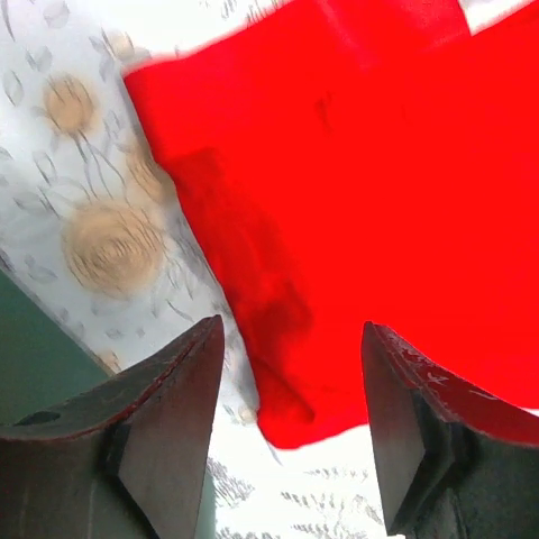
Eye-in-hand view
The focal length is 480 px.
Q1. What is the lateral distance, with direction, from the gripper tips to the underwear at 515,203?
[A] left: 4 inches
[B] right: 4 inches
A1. B

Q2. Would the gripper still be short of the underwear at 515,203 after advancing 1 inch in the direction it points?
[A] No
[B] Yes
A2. B

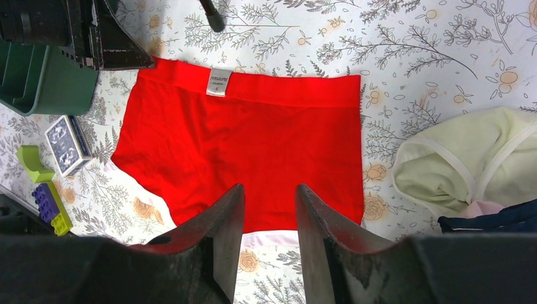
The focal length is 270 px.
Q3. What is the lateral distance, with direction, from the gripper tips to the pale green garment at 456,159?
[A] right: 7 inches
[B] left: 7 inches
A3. A

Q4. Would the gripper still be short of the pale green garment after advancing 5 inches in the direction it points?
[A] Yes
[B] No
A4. B

